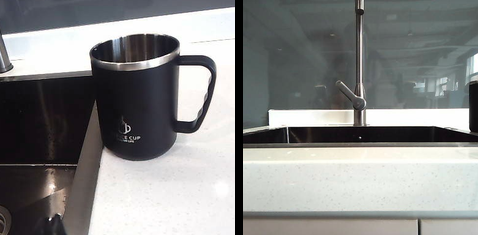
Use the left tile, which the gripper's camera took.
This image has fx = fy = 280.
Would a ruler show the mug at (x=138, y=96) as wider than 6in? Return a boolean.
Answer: False
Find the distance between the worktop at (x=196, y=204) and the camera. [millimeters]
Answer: 237mm from the camera.
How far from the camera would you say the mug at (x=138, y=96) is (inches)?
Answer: 10.0in, roughly.
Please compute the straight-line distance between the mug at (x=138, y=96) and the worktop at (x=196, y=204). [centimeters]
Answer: approx 10.4cm
